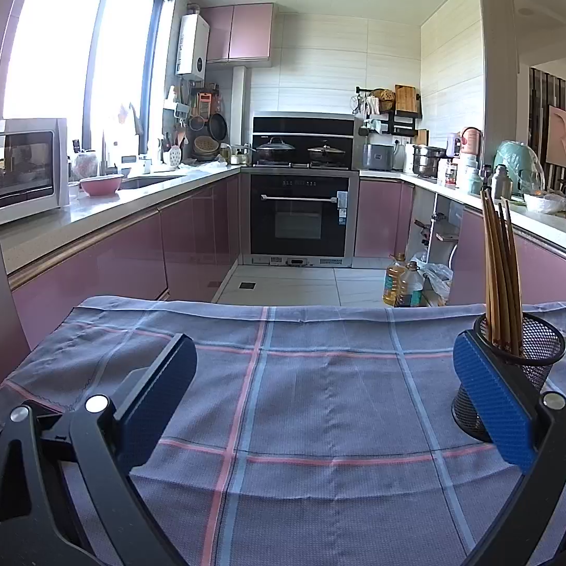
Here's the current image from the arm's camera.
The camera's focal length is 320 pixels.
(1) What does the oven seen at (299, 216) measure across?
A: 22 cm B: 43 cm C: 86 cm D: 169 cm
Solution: C
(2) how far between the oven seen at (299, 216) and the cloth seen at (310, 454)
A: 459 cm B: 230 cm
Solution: B
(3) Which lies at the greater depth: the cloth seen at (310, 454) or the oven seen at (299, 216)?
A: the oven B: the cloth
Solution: A
